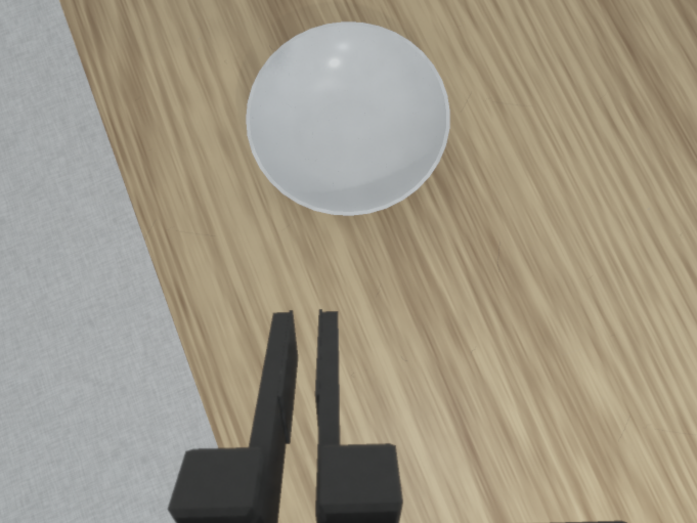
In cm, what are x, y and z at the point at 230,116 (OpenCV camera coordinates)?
(-11.4, -14.1, 37.1)

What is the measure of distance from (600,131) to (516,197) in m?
0.10

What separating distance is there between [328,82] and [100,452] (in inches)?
53.31

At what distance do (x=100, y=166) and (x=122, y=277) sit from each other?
392 millimetres

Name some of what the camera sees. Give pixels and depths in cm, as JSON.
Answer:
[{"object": "bowl", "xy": [348, 118], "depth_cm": 36.5}]

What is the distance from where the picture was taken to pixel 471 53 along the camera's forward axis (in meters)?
0.38

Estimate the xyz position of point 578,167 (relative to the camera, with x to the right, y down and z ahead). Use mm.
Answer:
(216, -89, 361)

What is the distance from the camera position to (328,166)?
360mm

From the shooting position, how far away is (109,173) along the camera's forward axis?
1295mm

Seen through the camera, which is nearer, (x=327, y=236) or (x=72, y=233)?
(x=327, y=236)

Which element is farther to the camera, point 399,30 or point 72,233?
point 72,233

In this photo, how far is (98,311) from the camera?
48.97 inches

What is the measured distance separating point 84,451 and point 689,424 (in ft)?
4.85

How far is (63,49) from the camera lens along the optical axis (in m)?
1.35

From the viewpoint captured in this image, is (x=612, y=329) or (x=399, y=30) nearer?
(x=612, y=329)

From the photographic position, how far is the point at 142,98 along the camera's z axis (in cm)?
37.4

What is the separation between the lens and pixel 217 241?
35.8 cm

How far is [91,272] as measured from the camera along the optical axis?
1258 mm
